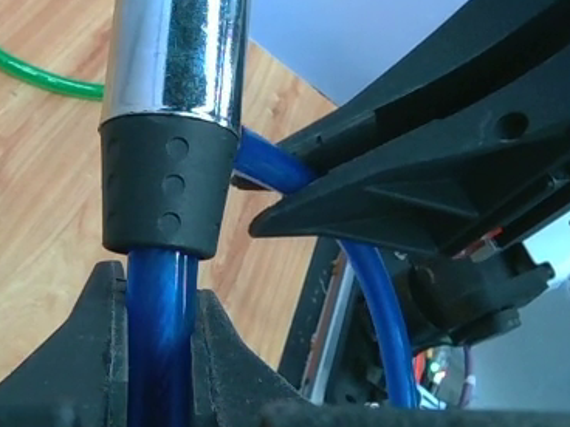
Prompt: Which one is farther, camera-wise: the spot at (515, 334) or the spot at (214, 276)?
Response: spot at (515, 334)

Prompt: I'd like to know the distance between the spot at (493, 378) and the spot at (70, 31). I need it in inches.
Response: 20

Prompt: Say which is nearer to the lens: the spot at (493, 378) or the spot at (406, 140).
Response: spot at (406, 140)

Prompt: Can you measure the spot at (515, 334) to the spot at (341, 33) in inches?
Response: 14

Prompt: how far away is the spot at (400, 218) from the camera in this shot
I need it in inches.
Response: 10

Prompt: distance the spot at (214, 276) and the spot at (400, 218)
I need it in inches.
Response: 11

